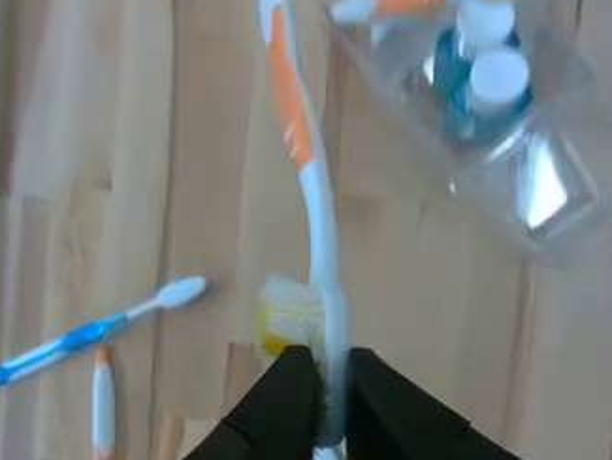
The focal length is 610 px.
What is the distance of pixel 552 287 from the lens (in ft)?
1.100

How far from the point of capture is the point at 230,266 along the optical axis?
37.0 centimetres

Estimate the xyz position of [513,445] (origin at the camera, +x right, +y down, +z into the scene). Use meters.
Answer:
(0.114, 0.120, 0.338)

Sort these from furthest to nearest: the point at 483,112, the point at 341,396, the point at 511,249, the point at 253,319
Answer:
the point at 253,319 → the point at 511,249 → the point at 483,112 → the point at 341,396

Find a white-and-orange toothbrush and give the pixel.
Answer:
[300, 146]

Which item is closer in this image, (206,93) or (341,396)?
(341,396)

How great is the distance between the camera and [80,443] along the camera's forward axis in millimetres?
388

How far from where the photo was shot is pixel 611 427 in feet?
1.078

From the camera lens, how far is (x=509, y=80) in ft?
0.818

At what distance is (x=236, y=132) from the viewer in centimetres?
37.0

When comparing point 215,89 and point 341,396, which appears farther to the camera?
point 215,89

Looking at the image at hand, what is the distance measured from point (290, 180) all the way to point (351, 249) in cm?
5.4

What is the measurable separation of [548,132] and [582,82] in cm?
3.1

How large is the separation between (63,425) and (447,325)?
257 millimetres

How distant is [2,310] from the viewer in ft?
1.312

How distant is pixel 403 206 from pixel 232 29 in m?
0.148

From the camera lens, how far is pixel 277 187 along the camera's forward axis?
365 millimetres

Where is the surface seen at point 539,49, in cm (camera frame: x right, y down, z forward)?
(12.4, -9.6, 33.9)
